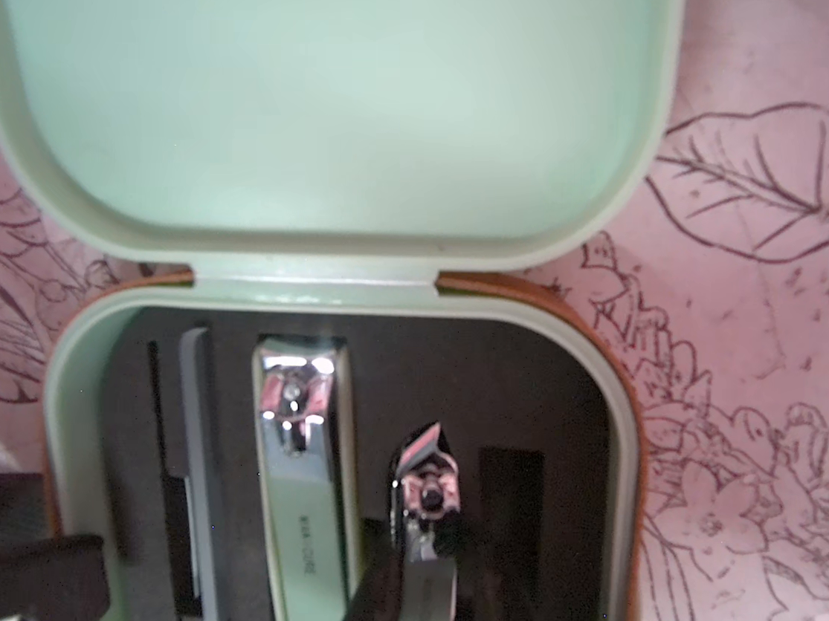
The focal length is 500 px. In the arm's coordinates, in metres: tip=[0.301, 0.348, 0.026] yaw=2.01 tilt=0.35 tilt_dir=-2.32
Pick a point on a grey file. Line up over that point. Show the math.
Grey file: pixel (197, 509)
Where the gripper would land: (439, 574)
Gap right in the image ≈ -0.049 m
Gap up in the image ≈ 0.009 m
Image right, in the arm's axes = (cos(yaw), sin(yaw)) = (cos(2.01), sin(2.01)) = (-0.425, 0.905)
Image up, in the arm's axes = (-sin(yaw), cos(yaw)) = (-0.905, -0.425)
Move = gap right × image right + gap up × image up = -0.049 × (-0.425, 0.905) + 0.009 × (-0.905, -0.425) = (0.013, -0.048) m
Target = tip + move = (0.301, 0.348) + (0.013, -0.048) = (0.314, 0.300) m
Length of the move = √(0.013² + (-0.048)²) = 0.050 m
Lined up before moving (within 0.02 m)? 0.050 ≥ 0.02, so no
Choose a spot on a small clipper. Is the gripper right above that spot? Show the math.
Small clipper: pixel (430, 517)
Where the gripper would land: (439, 574)
Gap right in the image ≈ -0.001 m
Gap up in the image ≈ 0.012 m
Image right, in the arm's axes = (cos(yaw), sin(yaw)) = (cos(2.01), sin(2.01)) = (-0.425, 0.905)
Image up, in the arm's axes = (-sin(yaw), cos(yaw)) = (-0.905, -0.425)
Move = gap right × image right + gap up × image up = -0.001 × (-0.425, 0.905) + 0.012 × (-0.905, -0.425) = (-0.010, -0.006) m
Target = tip + move = (0.301, 0.348) + (-0.010, -0.006) = (0.291, 0.342) m
Length of the move = √((-0.010)² + (-0.006)²) = 0.012 m
Lined up (within 0.02 m)? 0.012 < 0.02, so yes
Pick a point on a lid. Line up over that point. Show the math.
Lid: pixel (322, 47)
Where the gripper would land: (439, 574)
Gap right in the image ≈ -0.016 m
Gap up in the image ≈ 0.087 m
Image right, in the arm's axes = (cos(yaw), sin(yaw)) = (cos(2.01), sin(2.01)) = (-0.425, 0.905)
Image up, in the arm's axes = (-sin(yaw), cos(yaw)) = (-0.905, -0.425)
Move = gap right × image right + gap up × image up = -0.016 × (-0.425, 0.905) + 0.087 × (-0.905, -0.425) = (-0.072, -0.051) m
Target = tip + move = (0.301, 0.348) + (-0.072, -0.051) = (0.229, 0.297) m
Length of the move = √((-0.072)² + (-0.051)²) = 0.088 m
Lined up before moving (within 0.02 m)? 0.088 ≥ 0.02, so no
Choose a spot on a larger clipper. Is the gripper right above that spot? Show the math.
Larger clipper: pixel (301, 495)
Where the gripper would land: (439, 574)
Gap right in the image ≈ -0.025 m
Gap up in the image ≈ 0.015 m
Image right, in the arm's axes = (cos(yaw), sin(yaw)) = (cos(2.01), sin(2.01)) = (-0.425, 0.905)
Image up, in the arm's axes = (-sin(yaw), cos(yaw)) = (-0.905, -0.425)
Move = gap right × image right + gap up × image up = -0.025 × (-0.425, 0.905) + 0.015 × (-0.905, -0.425) = (-0.003, -0.029) m
Target = tip + move = (0.301, 0.348) + (-0.003, -0.029) = (0.298, 0.319) m
Length of the move = √((-0.003)² + (-0.029)²) = 0.029 m
Lined up (within 0.02 m)? 0.029 ≥ 0.02, so no
